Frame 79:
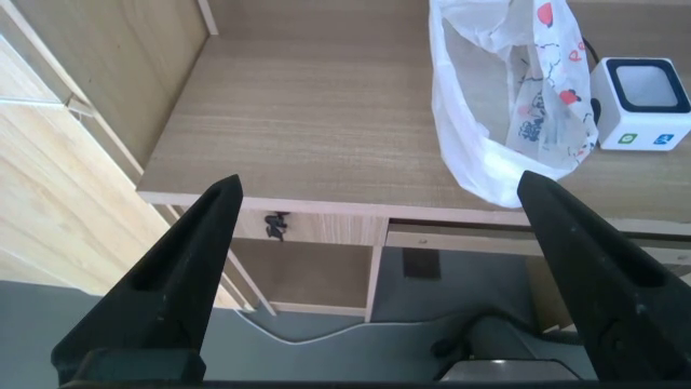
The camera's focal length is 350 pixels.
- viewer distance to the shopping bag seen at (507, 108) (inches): 20.1
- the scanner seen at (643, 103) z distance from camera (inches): 17.4
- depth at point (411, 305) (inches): 41.7
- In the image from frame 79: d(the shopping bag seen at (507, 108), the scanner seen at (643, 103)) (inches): 6.0
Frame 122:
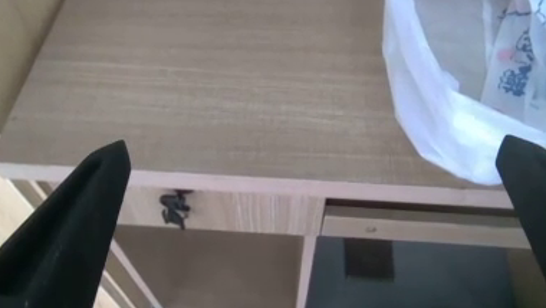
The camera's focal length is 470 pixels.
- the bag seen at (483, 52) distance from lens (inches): 20.5
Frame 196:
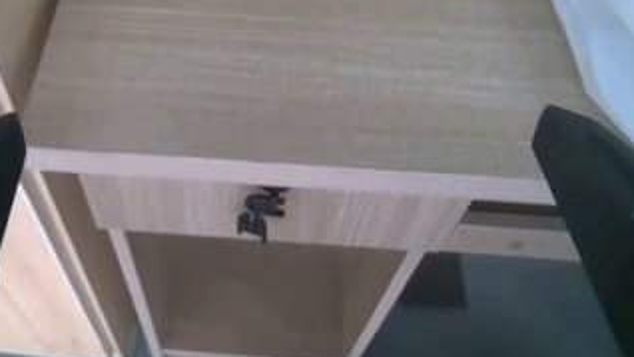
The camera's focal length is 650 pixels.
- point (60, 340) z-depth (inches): 34.6
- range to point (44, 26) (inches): 19.1
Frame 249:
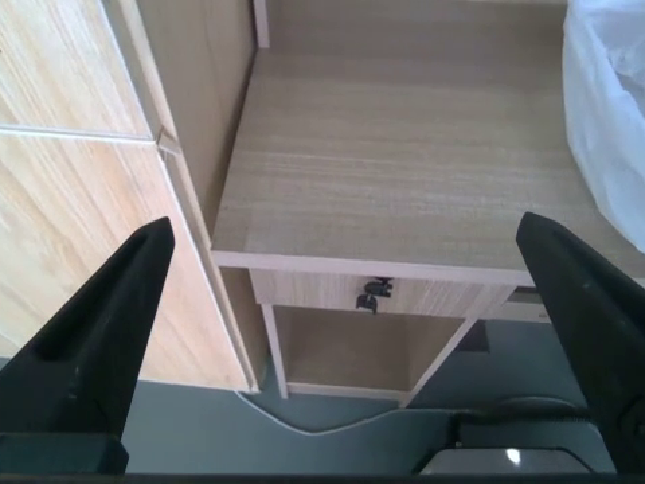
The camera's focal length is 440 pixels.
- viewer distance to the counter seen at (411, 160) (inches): 19.4
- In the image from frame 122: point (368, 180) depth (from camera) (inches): 16.7
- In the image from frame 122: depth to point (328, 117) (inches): 18.4
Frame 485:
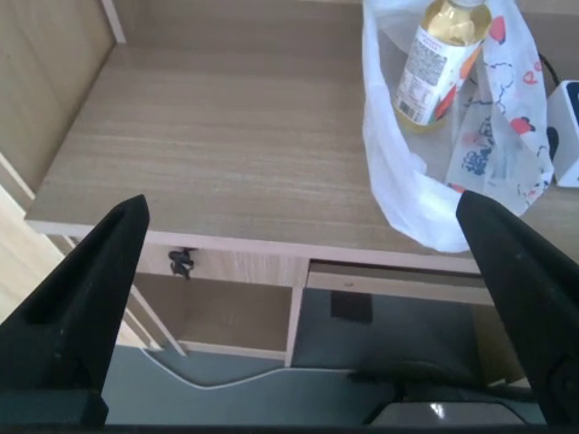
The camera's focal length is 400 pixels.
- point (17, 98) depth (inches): 16.3
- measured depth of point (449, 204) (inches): 13.9
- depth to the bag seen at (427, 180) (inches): 13.7
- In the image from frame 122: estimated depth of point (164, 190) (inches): 18.1
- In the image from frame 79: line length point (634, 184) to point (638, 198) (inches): 0.9
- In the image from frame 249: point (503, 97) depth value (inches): 22.2
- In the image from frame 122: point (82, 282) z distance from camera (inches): 3.9
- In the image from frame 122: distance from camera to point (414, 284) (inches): 42.8
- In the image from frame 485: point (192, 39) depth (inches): 24.1
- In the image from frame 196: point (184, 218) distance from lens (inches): 20.0
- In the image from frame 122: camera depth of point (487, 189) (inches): 16.4
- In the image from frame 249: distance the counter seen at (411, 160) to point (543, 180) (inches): 5.6
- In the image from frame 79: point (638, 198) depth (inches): 17.1
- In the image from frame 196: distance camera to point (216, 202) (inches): 18.9
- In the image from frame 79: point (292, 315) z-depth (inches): 41.2
